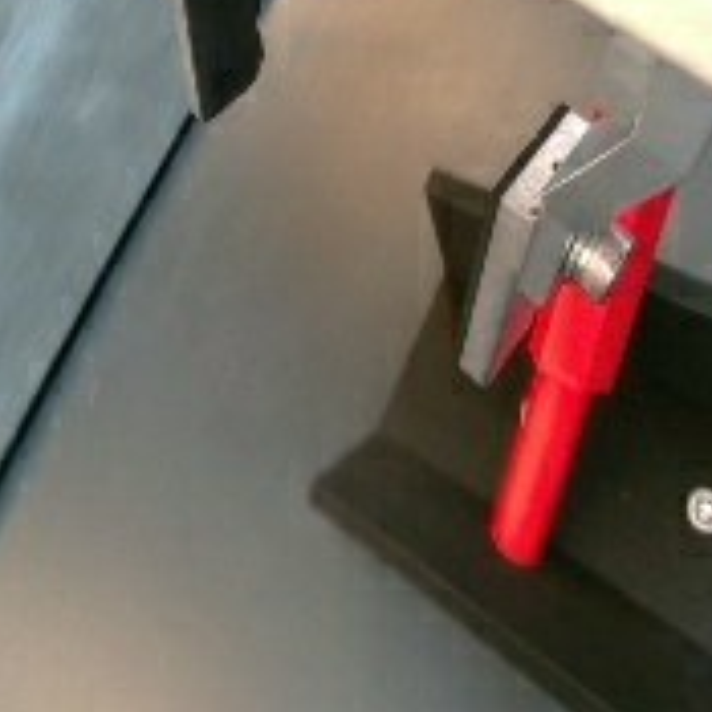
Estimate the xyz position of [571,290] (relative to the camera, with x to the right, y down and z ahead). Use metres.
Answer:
(0.054, -0.012, 0.162)

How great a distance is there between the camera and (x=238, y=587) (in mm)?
232

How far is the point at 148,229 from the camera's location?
0.968 feet

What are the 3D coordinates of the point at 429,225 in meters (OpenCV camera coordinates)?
(0.029, -0.039, 0.253)

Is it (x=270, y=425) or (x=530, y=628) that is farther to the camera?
(x=270, y=425)

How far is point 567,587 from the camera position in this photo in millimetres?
187

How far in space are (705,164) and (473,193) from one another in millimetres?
94

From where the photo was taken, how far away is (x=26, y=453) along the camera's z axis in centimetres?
27.7

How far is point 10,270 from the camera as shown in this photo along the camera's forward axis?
0.271 metres

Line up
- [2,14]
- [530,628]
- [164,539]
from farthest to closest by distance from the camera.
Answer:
[2,14] > [164,539] > [530,628]

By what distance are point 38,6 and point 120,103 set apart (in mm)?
48

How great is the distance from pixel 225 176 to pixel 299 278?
2.36 inches

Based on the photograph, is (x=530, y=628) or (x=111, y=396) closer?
(x=530, y=628)

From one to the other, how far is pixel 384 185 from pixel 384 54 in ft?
0.172

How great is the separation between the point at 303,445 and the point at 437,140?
109 mm

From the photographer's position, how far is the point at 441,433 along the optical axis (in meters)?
0.220

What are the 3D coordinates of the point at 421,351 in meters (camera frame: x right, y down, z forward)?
(0.023, -0.001, 0.230)

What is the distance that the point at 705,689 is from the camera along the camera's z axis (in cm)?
17.0

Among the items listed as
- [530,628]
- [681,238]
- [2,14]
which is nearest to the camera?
[530,628]

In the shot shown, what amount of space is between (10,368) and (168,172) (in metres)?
0.100

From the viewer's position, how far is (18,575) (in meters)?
0.260

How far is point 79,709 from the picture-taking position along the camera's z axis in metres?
0.235

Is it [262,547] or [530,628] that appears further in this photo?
[262,547]
